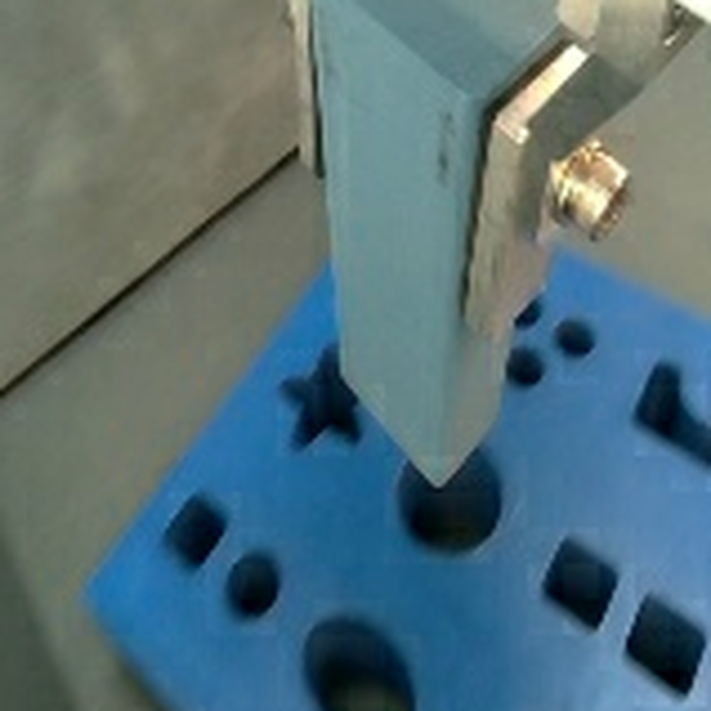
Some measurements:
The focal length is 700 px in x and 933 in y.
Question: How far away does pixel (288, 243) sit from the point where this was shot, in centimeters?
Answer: 44.5

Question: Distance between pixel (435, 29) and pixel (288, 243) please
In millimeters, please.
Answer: 329

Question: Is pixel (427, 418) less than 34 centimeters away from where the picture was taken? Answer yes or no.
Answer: Yes.

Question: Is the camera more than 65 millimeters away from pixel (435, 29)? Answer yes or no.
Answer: Yes.

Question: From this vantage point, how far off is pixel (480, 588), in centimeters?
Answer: 26.2

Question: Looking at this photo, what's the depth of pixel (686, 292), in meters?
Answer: 0.383

